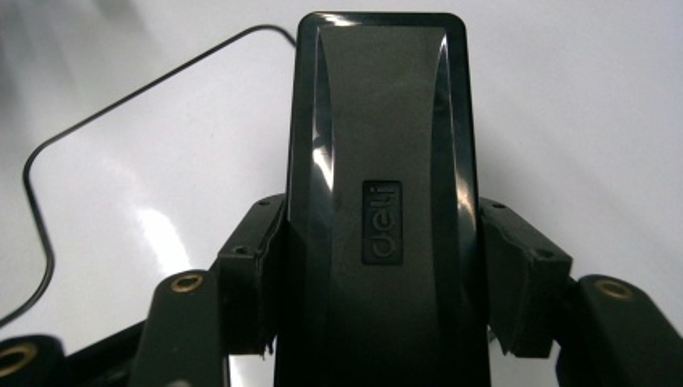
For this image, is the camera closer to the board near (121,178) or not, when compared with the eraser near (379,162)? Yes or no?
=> no
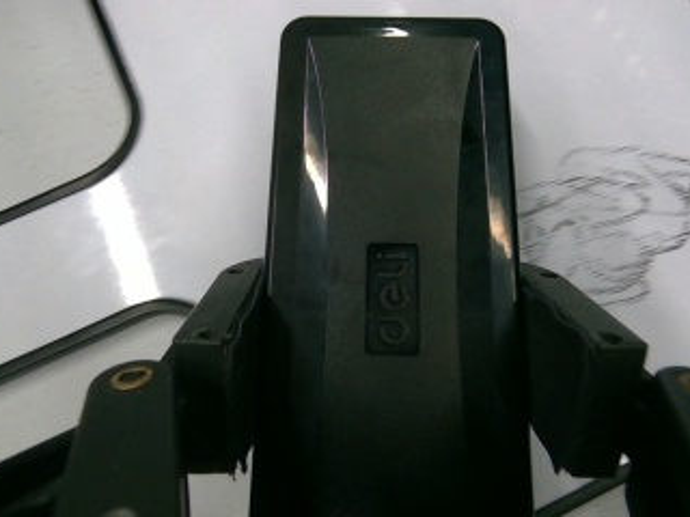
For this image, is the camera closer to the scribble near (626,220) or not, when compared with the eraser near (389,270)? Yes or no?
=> no
